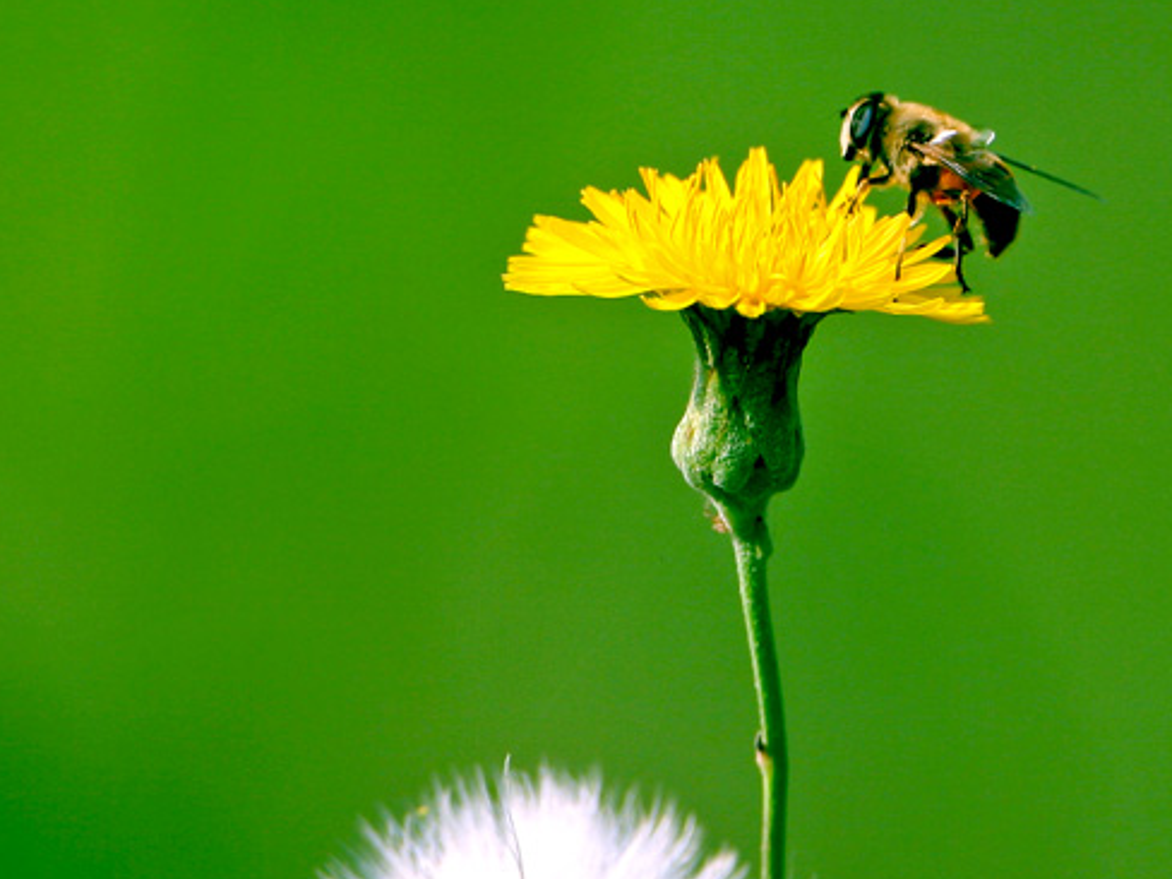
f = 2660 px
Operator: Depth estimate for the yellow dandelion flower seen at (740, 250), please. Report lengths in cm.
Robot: approximately 15.8 cm
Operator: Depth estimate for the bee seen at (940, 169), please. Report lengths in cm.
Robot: approximately 18.6 cm
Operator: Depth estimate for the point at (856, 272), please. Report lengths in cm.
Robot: approximately 16.0 cm
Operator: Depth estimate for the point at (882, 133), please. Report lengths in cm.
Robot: approximately 19.1 cm
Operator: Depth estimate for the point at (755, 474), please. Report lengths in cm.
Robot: approximately 16.1 cm
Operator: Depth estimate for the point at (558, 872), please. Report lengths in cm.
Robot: approximately 17.2 cm
